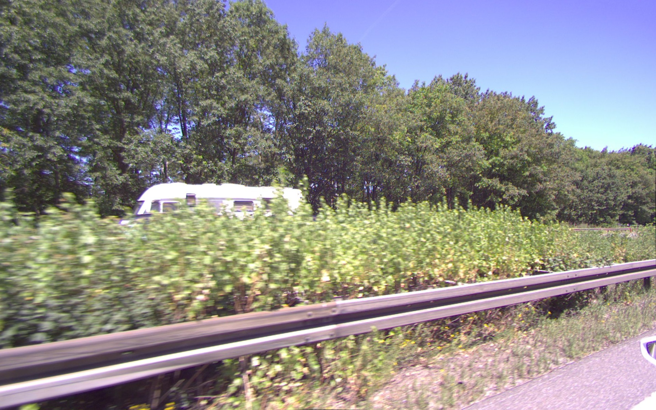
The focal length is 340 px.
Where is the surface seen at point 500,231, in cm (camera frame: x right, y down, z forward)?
(232, 32, 460)

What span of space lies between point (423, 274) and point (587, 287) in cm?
386

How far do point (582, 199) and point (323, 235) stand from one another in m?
69.4

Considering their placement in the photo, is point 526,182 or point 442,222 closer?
point 442,222

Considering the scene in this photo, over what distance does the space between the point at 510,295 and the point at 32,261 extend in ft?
14.8

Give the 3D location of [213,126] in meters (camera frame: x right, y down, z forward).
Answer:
(-9.10, -6.02, 26.04)

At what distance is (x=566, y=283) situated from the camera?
475cm

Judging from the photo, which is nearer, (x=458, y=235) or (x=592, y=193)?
(x=458, y=235)

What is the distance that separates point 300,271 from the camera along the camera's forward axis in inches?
110

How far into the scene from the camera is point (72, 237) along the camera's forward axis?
2.29m

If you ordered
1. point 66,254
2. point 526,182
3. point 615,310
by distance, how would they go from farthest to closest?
point 526,182
point 615,310
point 66,254

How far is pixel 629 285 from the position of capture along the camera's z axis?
6.09 meters

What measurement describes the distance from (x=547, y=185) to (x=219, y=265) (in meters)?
47.2

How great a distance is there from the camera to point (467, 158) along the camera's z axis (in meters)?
38.9

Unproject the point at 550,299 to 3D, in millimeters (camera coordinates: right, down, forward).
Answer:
(3600, 1454, 5506)

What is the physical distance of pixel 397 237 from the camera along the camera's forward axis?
10.7ft

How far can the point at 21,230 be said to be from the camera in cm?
227

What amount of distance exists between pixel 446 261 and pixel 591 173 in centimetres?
6910

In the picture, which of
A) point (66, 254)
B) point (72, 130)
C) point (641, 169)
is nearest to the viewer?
point (66, 254)

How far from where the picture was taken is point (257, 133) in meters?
26.2

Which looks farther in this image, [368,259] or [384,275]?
[384,275]

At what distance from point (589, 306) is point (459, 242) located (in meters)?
3.13

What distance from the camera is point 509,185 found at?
135 ft
